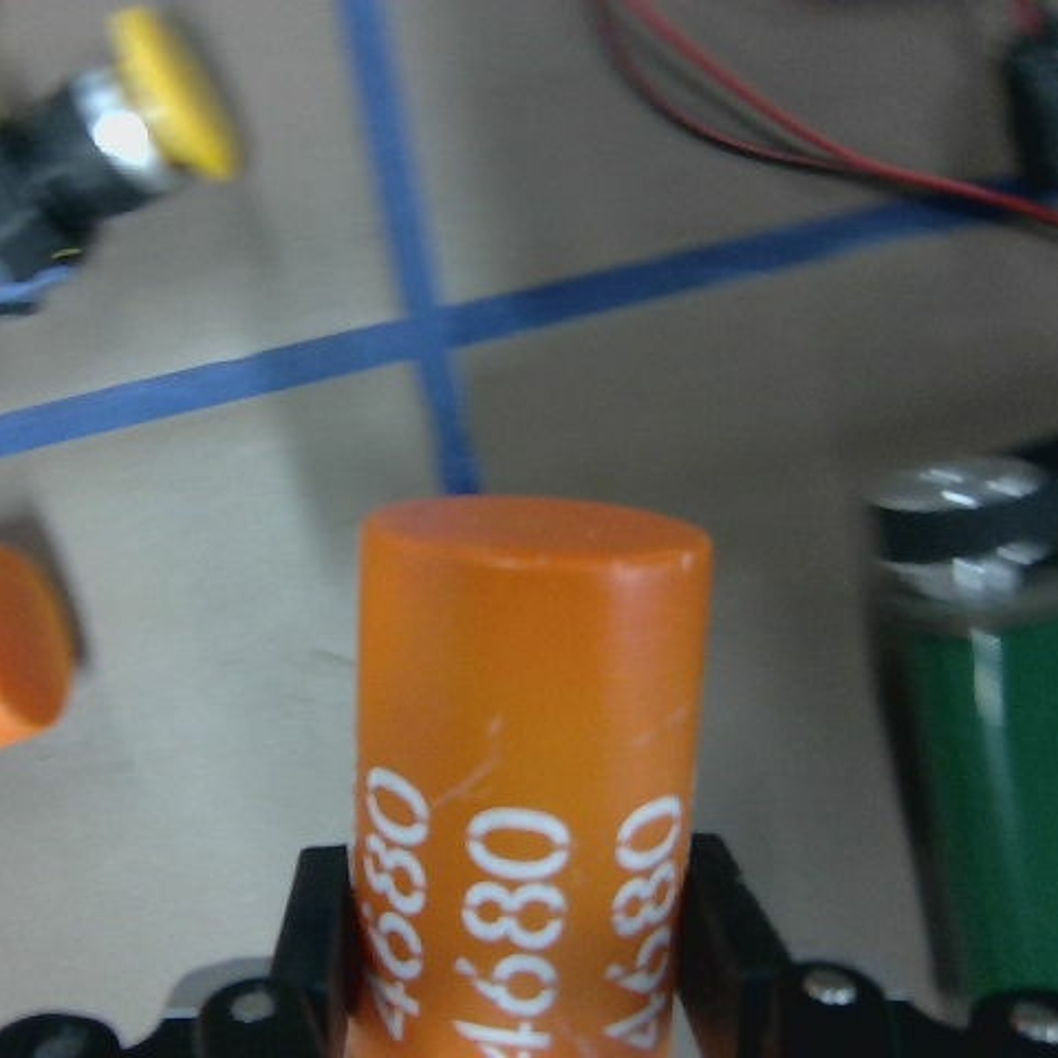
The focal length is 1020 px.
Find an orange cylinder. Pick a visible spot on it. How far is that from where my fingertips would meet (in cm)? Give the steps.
Where the fingertips would meet: pixel (506, 899), depth ≈ 16.0 cm
Orange cylinder: pixel (530, 730), depth ≈ 11.9 cm
Forward = object depth − fingertip depth = 11.9 − 16.0 = -4.1 cm
Right of the fingertips ≈ 0.0 cm
Down from the fingertips ≈ -3.4 cm
Distance = √(forward² + right² + down²) = √((-4.1)² + 0.0² + (-3.4)²) = 5.3 cm
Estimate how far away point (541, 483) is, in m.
0.256
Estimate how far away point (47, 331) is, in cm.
25.1
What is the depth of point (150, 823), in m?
0.277
